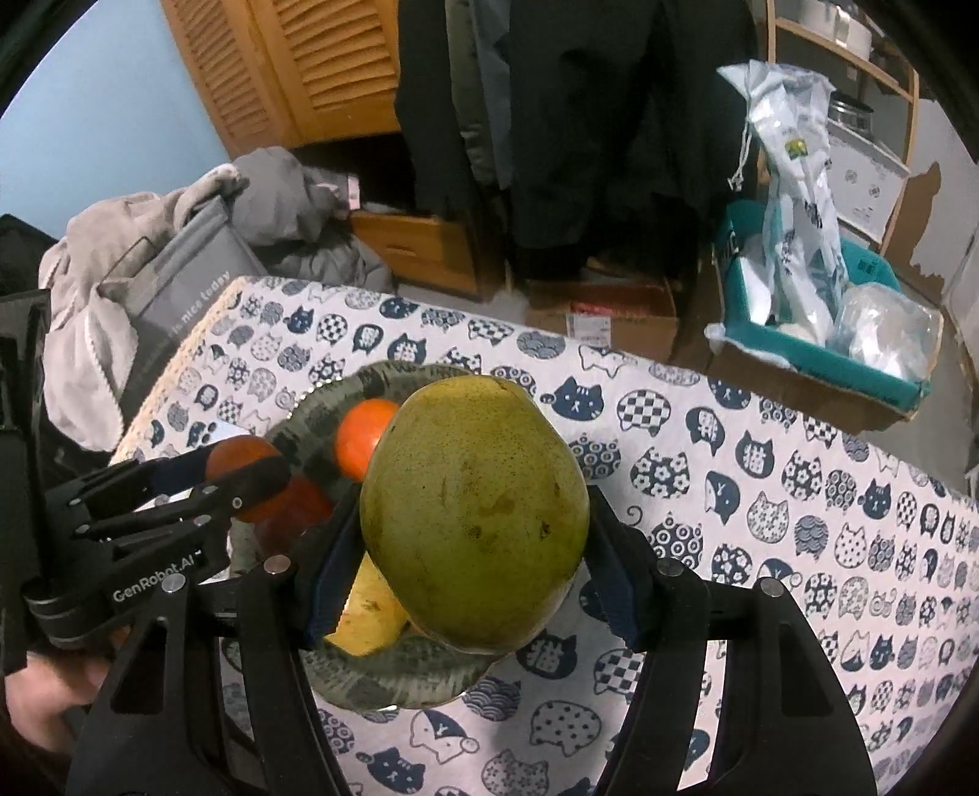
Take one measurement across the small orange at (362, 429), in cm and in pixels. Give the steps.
True size ≈ 5.9 cm
Edges: (342, 471), (378, 398)
Apparent size = √((378 − 342)² + (471 − 398)²) = 81 px
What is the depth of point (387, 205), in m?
0.81
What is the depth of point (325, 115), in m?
0.56
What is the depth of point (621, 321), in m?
0.58
